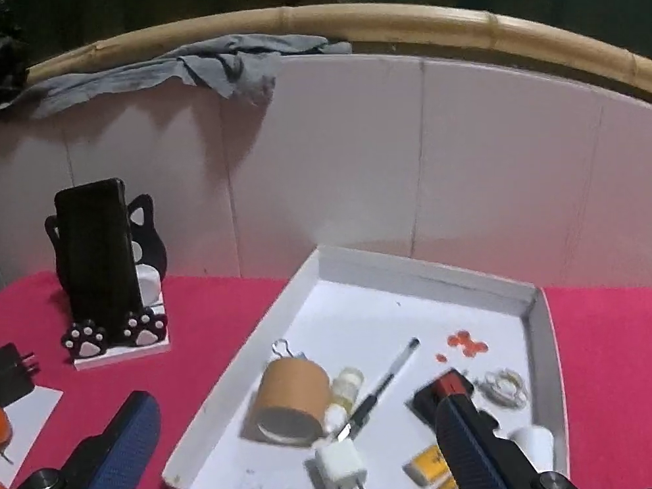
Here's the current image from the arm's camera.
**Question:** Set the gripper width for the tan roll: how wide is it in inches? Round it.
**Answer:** Approximately 2 in.

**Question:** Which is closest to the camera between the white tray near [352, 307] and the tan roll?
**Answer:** The tan roll.

